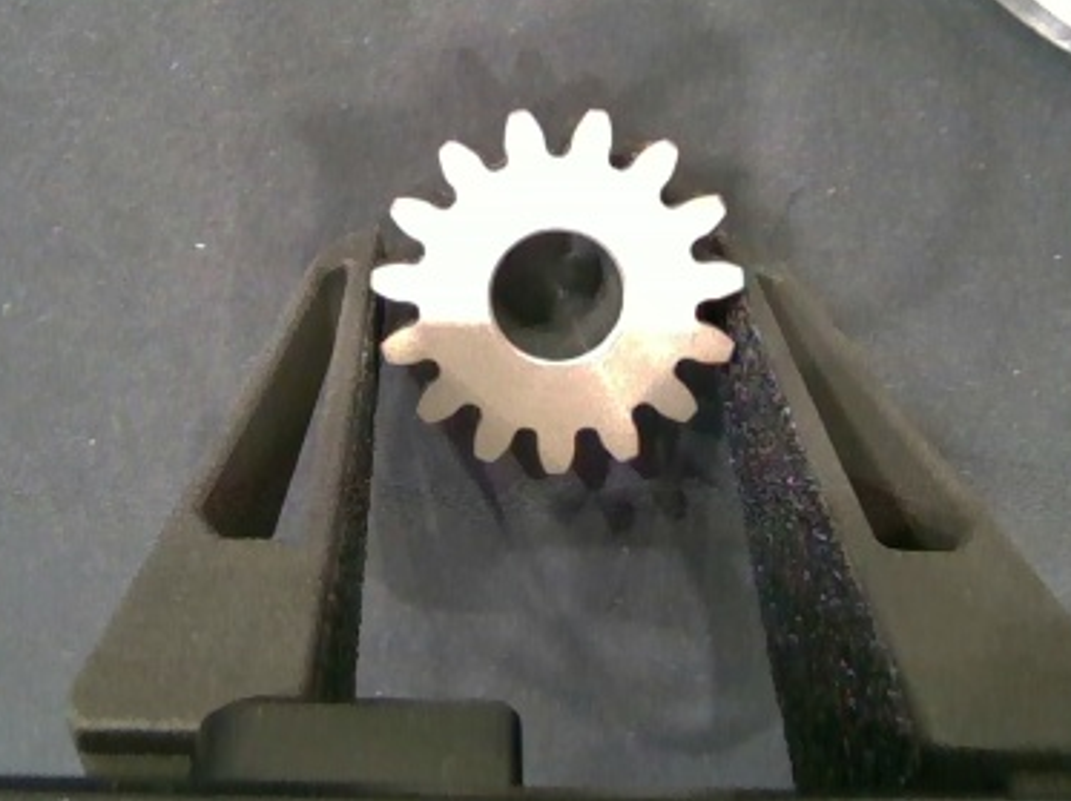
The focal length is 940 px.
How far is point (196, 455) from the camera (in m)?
0.136
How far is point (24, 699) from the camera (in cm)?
14.2
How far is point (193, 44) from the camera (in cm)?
12.6
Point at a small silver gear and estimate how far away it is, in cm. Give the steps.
Position in the image: (544, 193)
Opposite edges: (522, 111), (585, 427)
Size in pixels = √((585 - 522)² + (427 - 111)²) = 322 px
Actual size ≈ 3.8 cm
Depth = focal length · actual size / size in pixels = 940 · 3.8 / 322 = 11.1 cm
